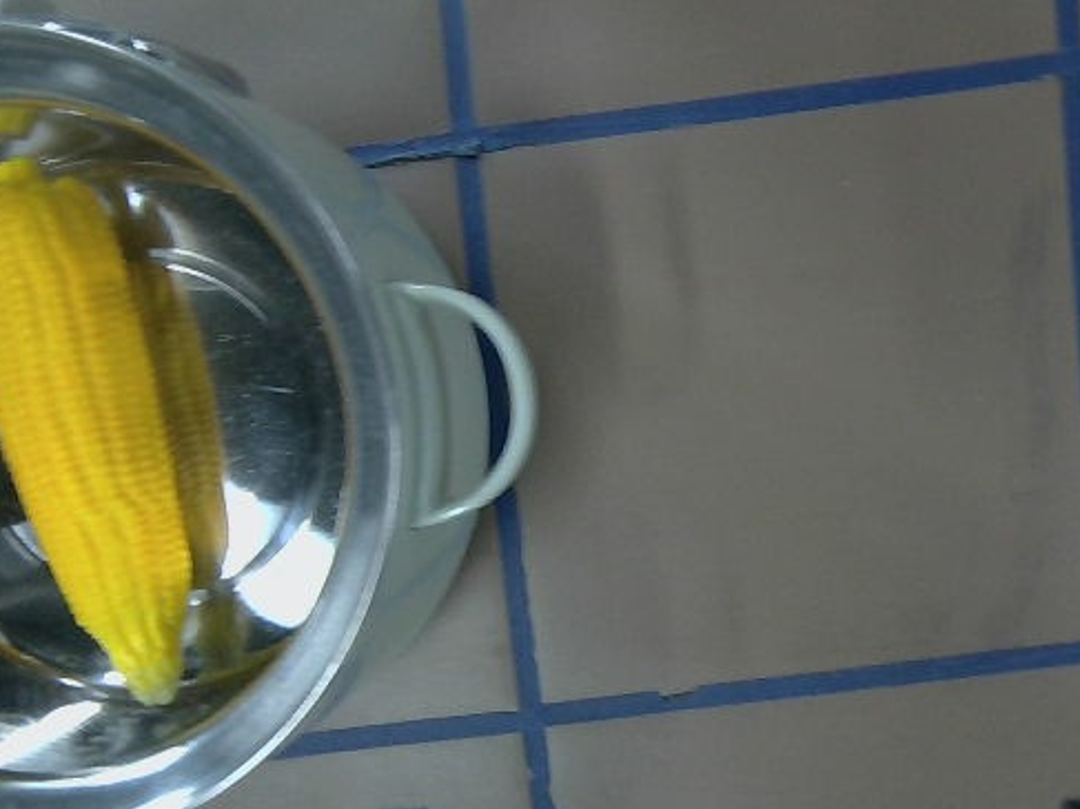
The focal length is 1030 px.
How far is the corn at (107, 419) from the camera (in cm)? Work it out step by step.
True size: about 17.6 cm
Edge pixels: (28, 159), (183, 666)
Size in pixels = sqrt((183 - 28)^2 + (666 - 159)^2) = 530 px
Distance from the camera = focal length * true size / size in pixels = 1030 * 17.6 / 530 = 34.2 cm
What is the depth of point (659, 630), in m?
0.428
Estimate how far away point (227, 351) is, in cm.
38.4
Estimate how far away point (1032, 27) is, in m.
0.404
